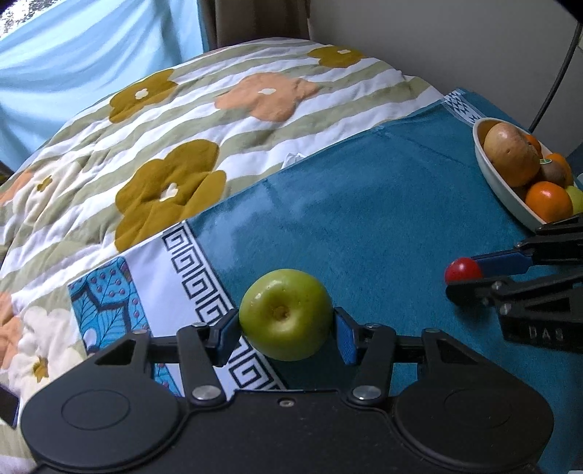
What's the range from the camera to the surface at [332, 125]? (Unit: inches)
24 inches
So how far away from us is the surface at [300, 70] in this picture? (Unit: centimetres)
75 centimetres
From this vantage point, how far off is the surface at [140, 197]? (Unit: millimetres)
515 millimetres
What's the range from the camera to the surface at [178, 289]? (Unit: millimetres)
196 millimetres
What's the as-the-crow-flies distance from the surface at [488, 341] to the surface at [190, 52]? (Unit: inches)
62 inches
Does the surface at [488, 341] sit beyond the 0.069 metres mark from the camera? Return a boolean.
true
